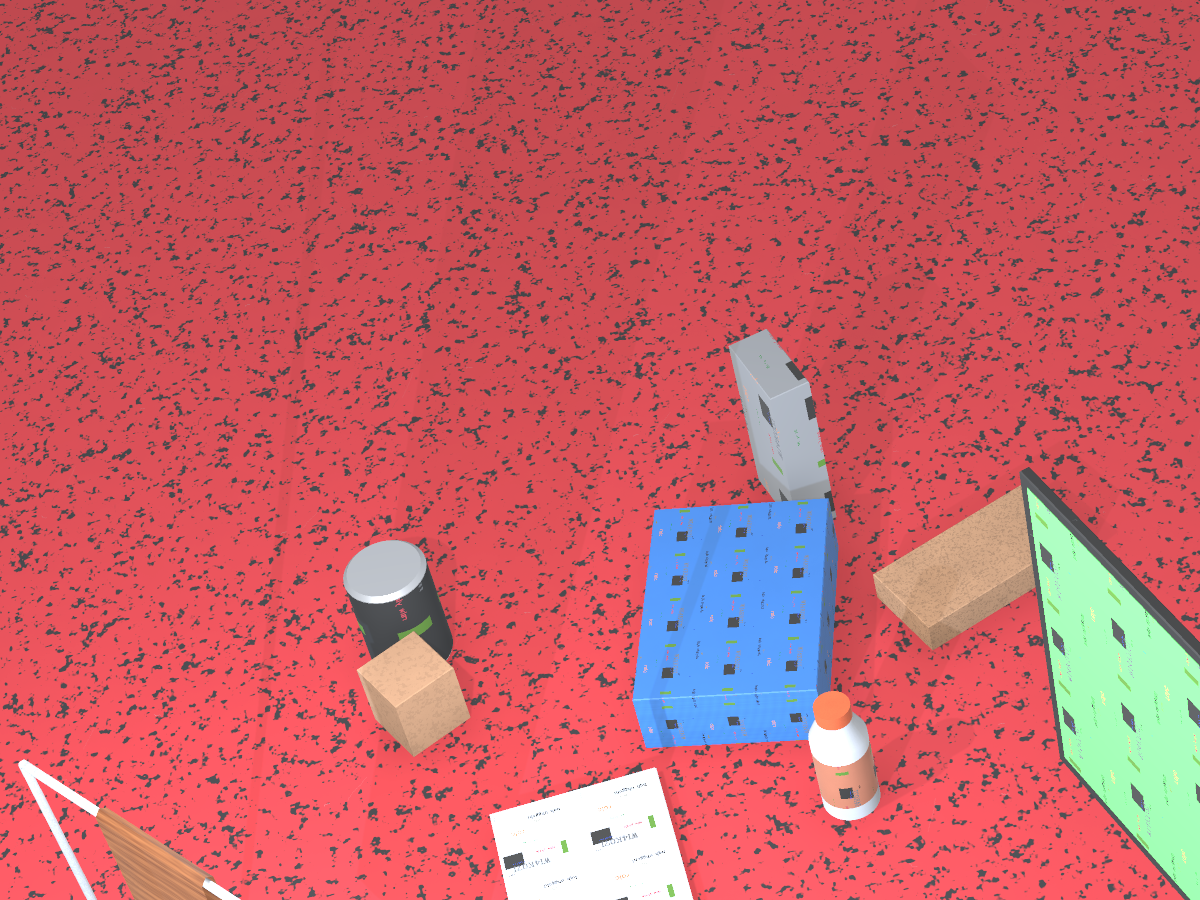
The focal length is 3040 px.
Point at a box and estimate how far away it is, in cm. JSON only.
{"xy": [961, 572], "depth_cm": 259.6}
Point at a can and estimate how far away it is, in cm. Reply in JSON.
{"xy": [396, 597], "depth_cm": 259.9}
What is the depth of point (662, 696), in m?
2.518
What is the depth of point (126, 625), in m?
2.793
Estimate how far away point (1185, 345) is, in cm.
278.3
